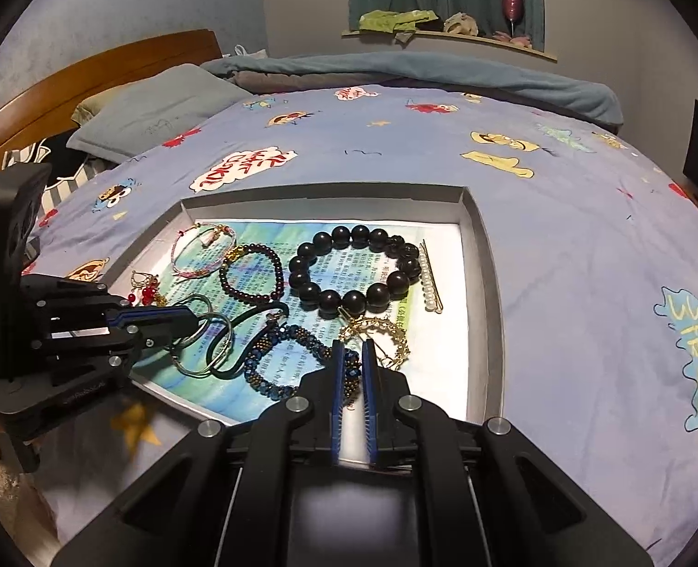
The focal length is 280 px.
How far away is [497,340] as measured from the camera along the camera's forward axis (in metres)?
0.104

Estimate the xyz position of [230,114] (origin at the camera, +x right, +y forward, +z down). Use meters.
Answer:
(-0.365, 0.702, -0.519)

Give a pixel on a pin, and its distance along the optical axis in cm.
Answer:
[430, 278], 17.4 cm

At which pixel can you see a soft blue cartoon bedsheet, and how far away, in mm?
(561, 219), 215 mm

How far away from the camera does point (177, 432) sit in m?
0.120

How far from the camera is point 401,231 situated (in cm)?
21.3

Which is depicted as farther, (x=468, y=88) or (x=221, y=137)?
(x=468, y=88)

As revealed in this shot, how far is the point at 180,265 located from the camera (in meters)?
0.228

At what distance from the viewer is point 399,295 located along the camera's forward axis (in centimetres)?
17.0

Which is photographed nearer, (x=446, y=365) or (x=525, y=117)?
(x=446, y=365)

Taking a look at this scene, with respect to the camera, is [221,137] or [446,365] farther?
[221,137]

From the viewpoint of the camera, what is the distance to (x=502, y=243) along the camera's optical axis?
0.196 m

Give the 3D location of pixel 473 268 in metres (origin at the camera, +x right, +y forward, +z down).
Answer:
(0.075, 0.159, -0.009)

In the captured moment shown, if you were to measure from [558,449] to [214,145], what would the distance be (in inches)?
26.53

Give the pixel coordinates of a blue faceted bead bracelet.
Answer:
(280, 343)

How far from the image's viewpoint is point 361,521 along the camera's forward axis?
0.278 feet

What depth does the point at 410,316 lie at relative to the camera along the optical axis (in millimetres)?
157

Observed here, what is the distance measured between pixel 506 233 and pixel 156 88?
46.88 inches

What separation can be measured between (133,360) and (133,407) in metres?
0.049
